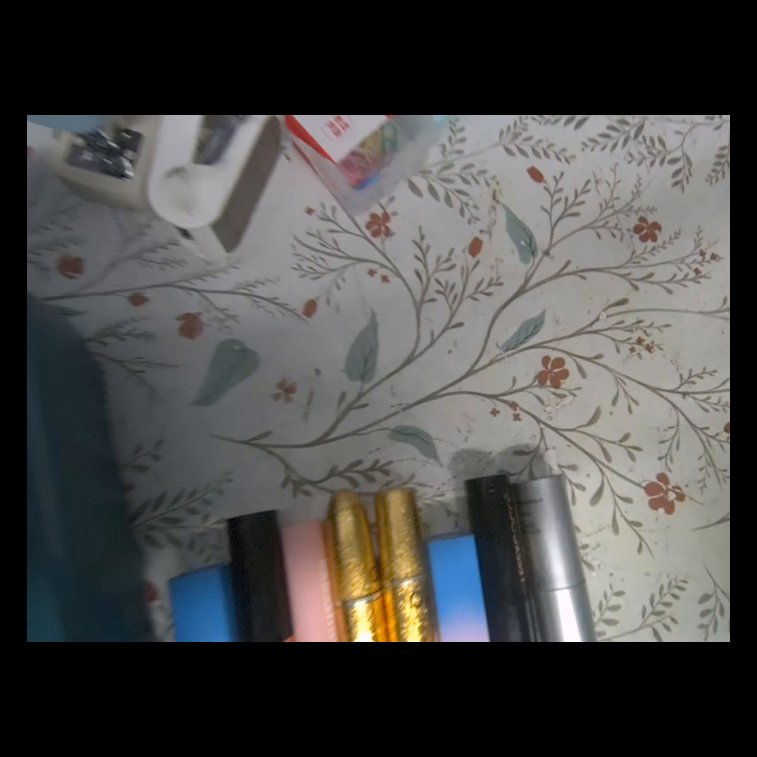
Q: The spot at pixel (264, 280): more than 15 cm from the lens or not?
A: yes
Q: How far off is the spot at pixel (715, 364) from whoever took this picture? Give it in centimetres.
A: 21.2
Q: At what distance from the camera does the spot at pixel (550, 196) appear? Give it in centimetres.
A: 22.9
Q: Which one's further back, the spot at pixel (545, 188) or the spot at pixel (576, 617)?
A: spot at pixel (545, 188)
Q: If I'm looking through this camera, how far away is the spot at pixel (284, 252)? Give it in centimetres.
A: 21.8
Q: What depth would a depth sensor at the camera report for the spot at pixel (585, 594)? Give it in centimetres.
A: 17.1
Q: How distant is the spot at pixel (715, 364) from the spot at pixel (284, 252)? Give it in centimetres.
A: 21.8
